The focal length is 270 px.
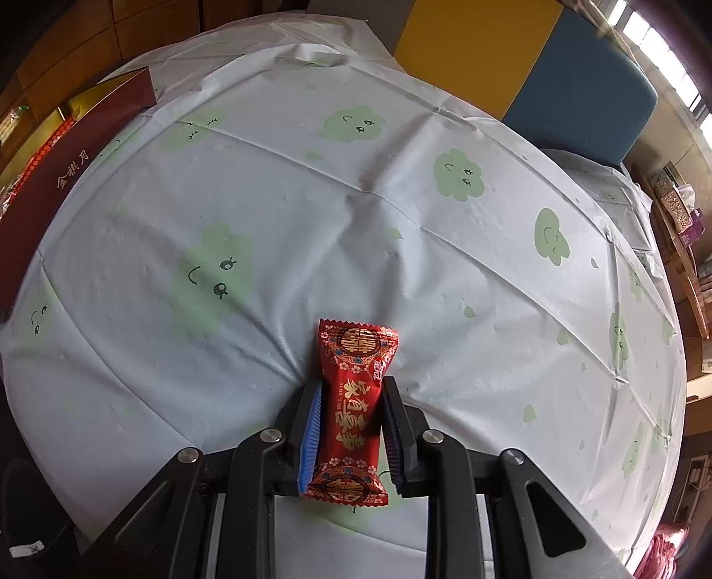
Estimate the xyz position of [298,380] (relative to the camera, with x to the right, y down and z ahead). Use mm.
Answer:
(-23, 31, 119)

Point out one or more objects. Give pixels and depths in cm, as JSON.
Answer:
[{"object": "red candy", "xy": [354, 401], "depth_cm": 10.4}]

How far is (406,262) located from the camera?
0.489 feet

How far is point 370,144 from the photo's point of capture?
0.18 m

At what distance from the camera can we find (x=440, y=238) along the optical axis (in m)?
0.16

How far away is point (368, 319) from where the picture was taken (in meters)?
0.14

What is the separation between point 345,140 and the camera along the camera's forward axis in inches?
6.95

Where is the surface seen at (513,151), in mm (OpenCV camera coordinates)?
(176, -170, 217)

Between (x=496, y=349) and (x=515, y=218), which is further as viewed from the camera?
(x=515, y=218)

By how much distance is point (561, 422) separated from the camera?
0.431 feet

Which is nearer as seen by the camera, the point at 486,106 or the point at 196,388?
the point at 196,388

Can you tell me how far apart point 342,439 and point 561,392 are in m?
0.15

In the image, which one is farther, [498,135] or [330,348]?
[498,135]

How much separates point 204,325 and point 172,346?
20 mm

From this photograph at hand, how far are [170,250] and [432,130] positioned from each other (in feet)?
0.76

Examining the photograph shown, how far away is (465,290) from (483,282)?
0.02 meters

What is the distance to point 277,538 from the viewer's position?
0.09 metres

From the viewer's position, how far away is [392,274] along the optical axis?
0.14 m
